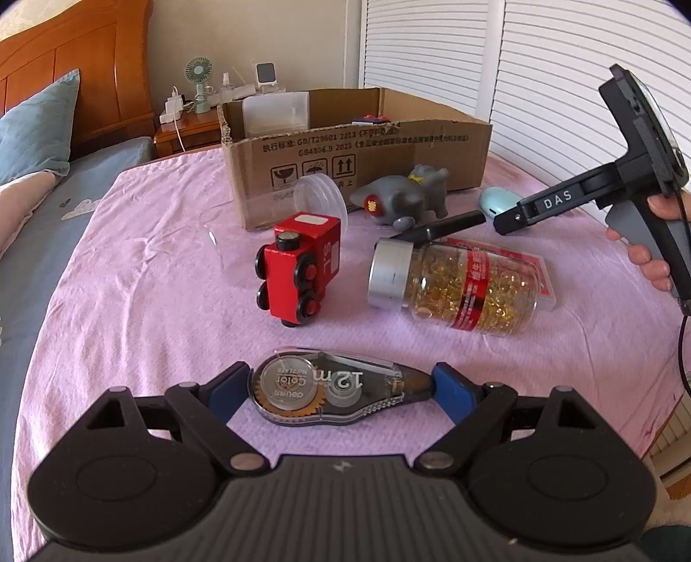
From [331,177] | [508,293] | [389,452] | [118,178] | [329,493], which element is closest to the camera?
[329,493]

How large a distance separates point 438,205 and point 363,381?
6.89 inches

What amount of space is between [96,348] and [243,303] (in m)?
0.106

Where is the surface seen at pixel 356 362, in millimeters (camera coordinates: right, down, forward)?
(6, 31, 136)

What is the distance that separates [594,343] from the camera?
166 mm

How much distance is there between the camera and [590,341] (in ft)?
0.551

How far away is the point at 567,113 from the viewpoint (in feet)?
1.354

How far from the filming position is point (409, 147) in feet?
0.819

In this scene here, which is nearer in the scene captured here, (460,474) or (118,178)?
(460,474)

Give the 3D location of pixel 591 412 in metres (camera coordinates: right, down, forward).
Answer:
(0.072, 0.035, 0.067)

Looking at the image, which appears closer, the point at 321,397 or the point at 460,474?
the point at 460,474

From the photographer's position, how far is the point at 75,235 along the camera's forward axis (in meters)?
0.412

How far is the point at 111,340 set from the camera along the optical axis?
6.58 inches

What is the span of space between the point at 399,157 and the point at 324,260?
137 millimetres

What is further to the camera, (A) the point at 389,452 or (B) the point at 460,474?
(A) the point at 389,452

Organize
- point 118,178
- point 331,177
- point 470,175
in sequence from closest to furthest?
point 331,177
point 470,175
point 118,178

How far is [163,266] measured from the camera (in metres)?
0.218

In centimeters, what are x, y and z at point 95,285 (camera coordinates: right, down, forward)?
(-19.7, -0.4, 20.3)

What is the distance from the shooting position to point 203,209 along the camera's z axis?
0.281m

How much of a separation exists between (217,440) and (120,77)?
3.866 feet

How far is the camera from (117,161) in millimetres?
663

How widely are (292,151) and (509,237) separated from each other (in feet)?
0.638

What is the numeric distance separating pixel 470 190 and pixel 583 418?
294mm
